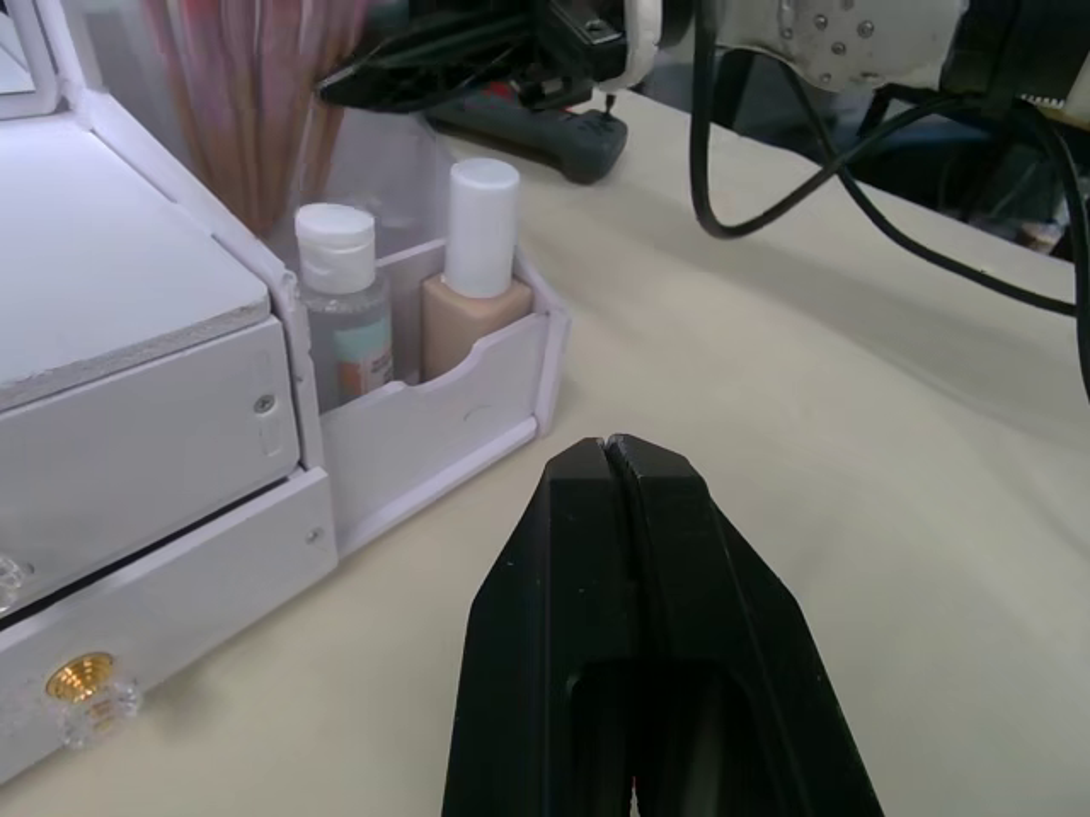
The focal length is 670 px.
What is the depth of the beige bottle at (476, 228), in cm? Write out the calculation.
True size ≈ 6.5 cm
Edge pixels: (476, 159), (476, 339)
Size in pixels = 339 − 159 = 180 px
Distance = focal length × true size / size in pixels = 670 × 6.5 / 180 = 24.2 cm
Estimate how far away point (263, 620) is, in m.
0.220
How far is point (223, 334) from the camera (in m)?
0.157
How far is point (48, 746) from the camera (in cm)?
17.6
